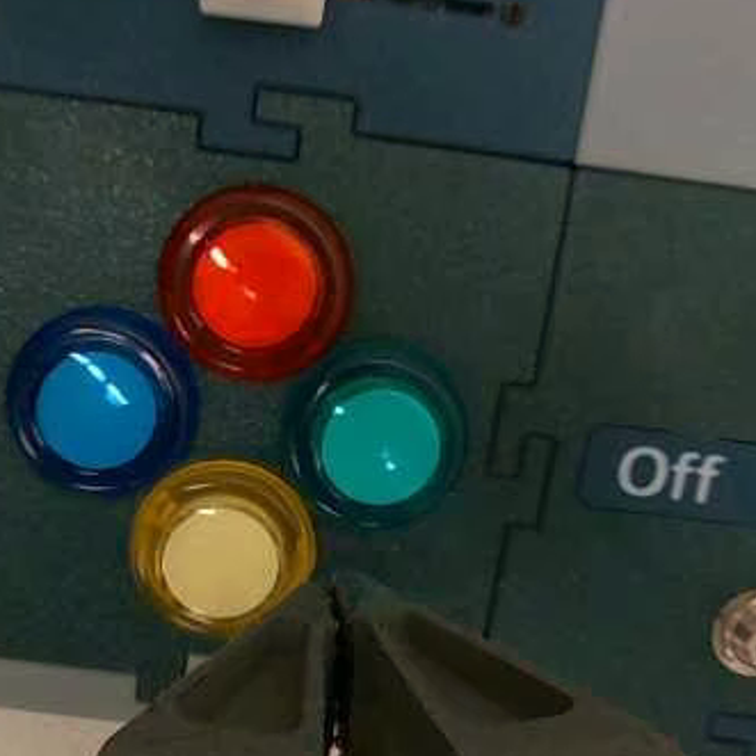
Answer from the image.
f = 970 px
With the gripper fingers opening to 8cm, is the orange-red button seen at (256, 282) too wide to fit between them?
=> No
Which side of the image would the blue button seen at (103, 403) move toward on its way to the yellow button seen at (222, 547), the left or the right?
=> Right
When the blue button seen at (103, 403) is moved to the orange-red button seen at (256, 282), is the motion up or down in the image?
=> Up
